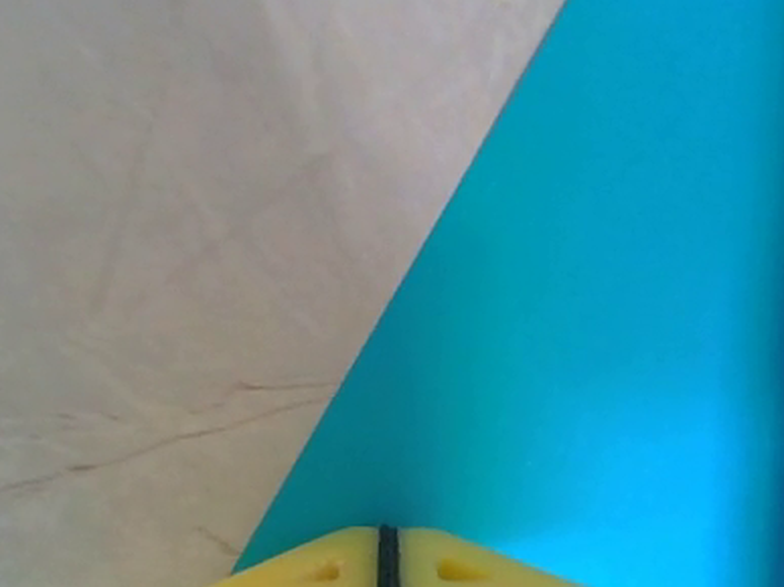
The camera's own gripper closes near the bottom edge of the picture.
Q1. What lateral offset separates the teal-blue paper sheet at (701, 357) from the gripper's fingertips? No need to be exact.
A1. 0.04m to the right.

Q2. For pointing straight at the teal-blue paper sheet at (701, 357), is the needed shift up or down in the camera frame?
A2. Up.

